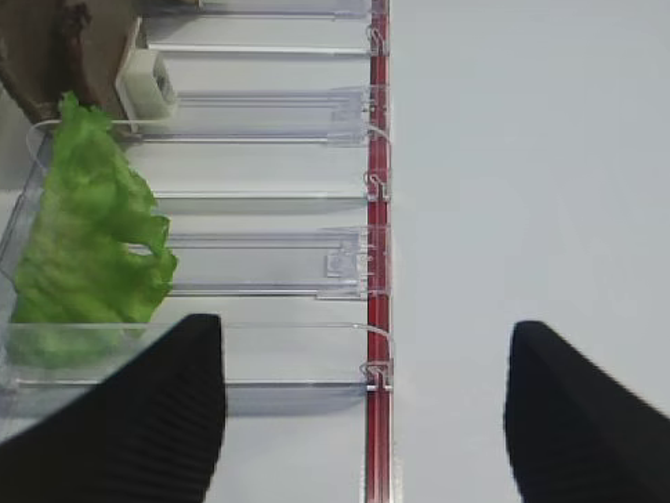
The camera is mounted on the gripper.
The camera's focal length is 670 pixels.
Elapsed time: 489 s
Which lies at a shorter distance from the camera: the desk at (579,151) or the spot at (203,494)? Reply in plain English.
Of the desk at (579,151) and the spot at (203,494), the lower depth value goes to the spot at (203,494).

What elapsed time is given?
489 s

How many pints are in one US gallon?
8 pints

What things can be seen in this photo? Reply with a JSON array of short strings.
["green lettuce leaf", "clear plastic dividers", "red strip", "white surface", "brown object", "small white object", "dark gripper fingers"]

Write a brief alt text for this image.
Robot gripper above lettuce and clear plastic dividers

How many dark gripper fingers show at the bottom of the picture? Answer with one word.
Two

